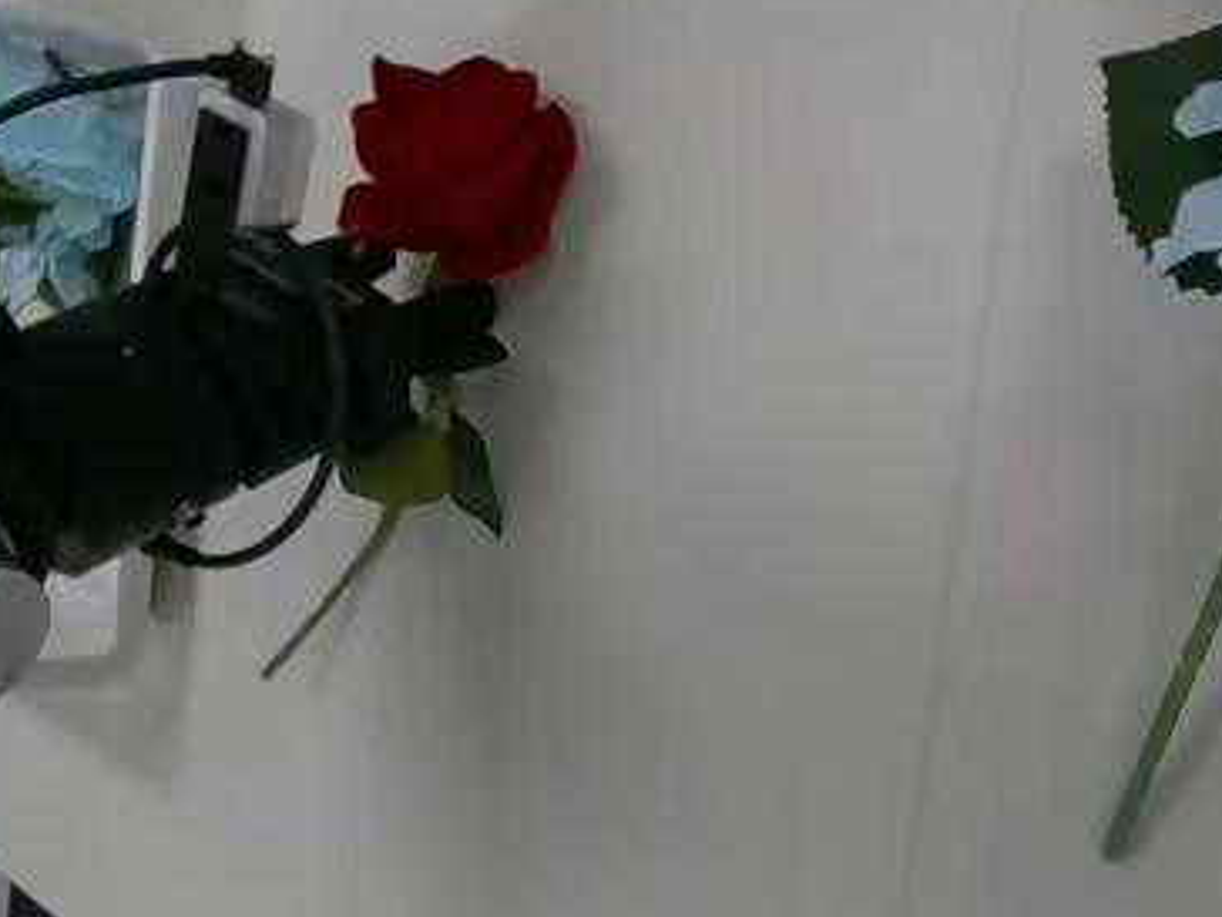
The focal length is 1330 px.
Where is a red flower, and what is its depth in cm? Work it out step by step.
Location: (478, 169)
Endpoints: (427, 253), (489, 58)
Apparent size = √((489 - 427)² + (253 - 58)²) = 205 px
Physical size ≈ 8.0 cm
Depth = focal length · physical size / apparent size = 1330 · 8.0 / 205 = 51.9 cm
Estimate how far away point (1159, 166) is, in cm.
30.0
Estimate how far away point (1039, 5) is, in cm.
38.3
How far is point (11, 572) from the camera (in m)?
0.401
